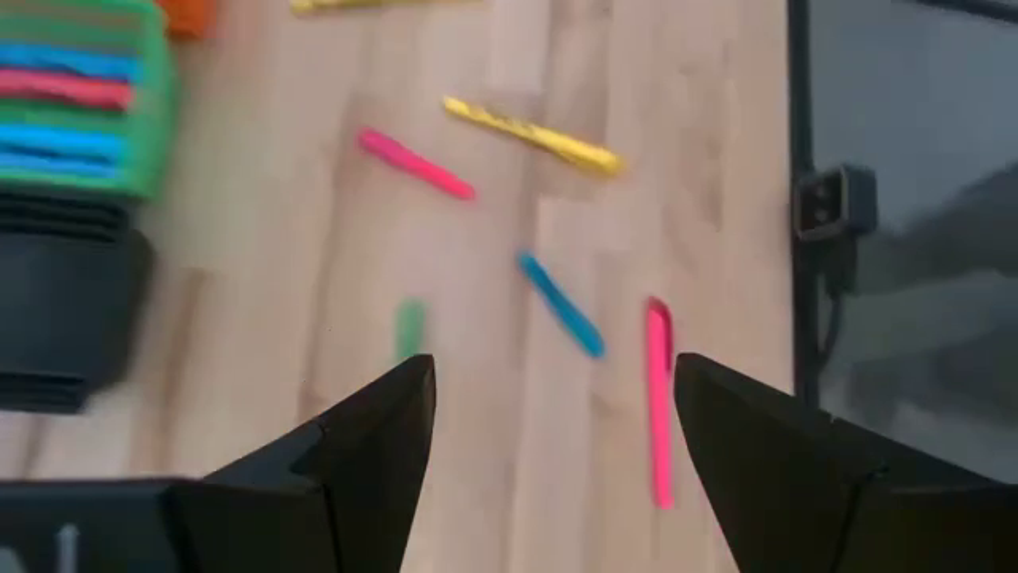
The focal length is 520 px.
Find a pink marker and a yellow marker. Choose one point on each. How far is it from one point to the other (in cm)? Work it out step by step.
Pink marker: at (379, 144), depth: about 35.0 cm
Yellow marker: at (578, 152), depth: about 36.6 cm
Gap in the image plane: about 13.7 cm
Depth gap = 36.6 - 35.0 = 1.6 cm
Straight-line distance = sqrt(gap in the image plane^2 + depth gap^2) = sqrt(13.7^2 + 1.6^2) = 13.8 cm
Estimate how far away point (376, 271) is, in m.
0.340
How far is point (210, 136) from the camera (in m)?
0.339
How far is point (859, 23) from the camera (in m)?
0.438
